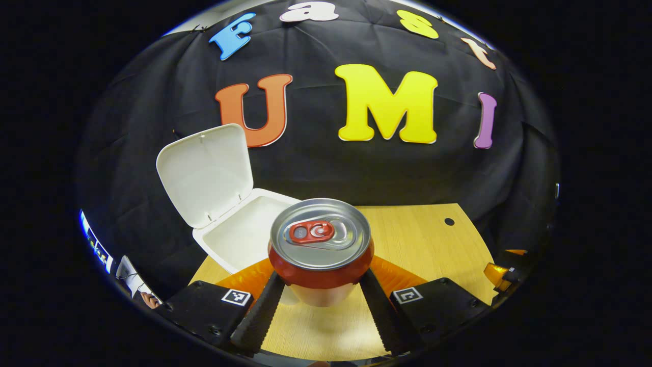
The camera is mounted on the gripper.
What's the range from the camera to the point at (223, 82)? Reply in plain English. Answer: From where the picture was taken, the point at (223, 82) is about 40.5 centimetres away.
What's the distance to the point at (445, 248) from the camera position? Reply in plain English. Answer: Seen from the camera, the point at (445, 248) lies at a depth of 42.9 centimetres.
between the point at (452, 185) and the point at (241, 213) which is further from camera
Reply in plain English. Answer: Of the point at (452, 185) and the point at (241, 213), the more distant from the viewpoint is the point at (452, 185).
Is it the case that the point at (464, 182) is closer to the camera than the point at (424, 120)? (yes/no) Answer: No
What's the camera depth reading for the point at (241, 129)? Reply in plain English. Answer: The point at (241, 129) has a depth from the camera of 27.6 centimetres.
